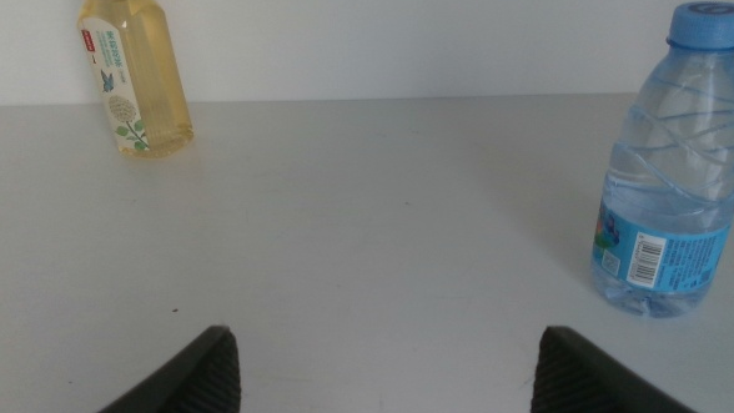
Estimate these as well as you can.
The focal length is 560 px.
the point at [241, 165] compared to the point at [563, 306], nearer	The point at [563, 306].
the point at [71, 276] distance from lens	15.2 in.
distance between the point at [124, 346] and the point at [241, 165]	8.6 in.
